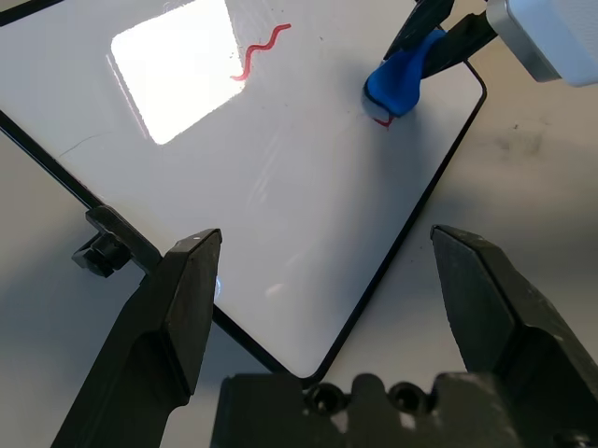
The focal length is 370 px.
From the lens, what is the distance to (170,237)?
0.082 metres

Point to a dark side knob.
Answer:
[102,255]
